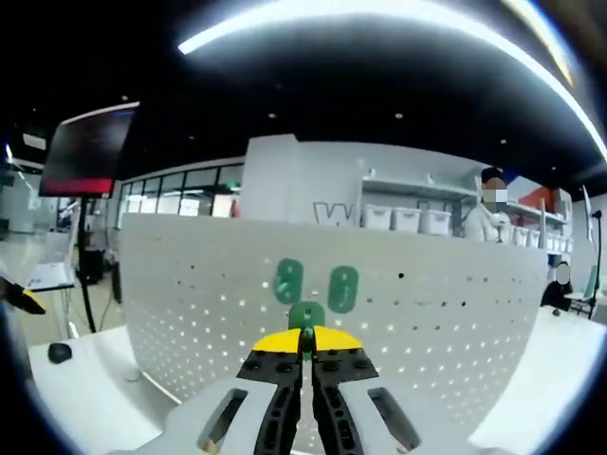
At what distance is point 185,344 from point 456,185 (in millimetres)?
3230

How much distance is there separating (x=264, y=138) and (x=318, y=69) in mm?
1598

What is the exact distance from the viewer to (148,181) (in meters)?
4.200

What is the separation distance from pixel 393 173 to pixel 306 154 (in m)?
1.284

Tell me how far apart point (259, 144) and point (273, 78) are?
1.324 m

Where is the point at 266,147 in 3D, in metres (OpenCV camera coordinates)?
(-0.633, -1.343, 2.842)

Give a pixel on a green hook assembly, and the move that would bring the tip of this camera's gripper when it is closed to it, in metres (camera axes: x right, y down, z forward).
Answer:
(306,317), offset (-0.012, 0.000, -0.001)

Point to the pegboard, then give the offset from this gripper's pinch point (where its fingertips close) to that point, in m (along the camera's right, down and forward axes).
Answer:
(456, 313), offset (0.140, 0.024, 0.022)

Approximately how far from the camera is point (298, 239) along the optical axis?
18.8cm

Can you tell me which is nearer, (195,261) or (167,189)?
(195,261)

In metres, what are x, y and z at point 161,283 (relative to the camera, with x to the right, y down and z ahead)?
(-0.213, 0.072, 0.232)

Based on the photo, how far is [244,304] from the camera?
199 millimetres

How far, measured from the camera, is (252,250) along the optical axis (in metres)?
0.198

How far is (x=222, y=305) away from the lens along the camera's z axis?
205 millimetres

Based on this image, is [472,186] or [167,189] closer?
[472,186]

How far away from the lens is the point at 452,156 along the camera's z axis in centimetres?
227.4

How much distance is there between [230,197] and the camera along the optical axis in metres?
3.682

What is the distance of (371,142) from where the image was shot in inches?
102.74

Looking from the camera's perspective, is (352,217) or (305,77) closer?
(305,77)
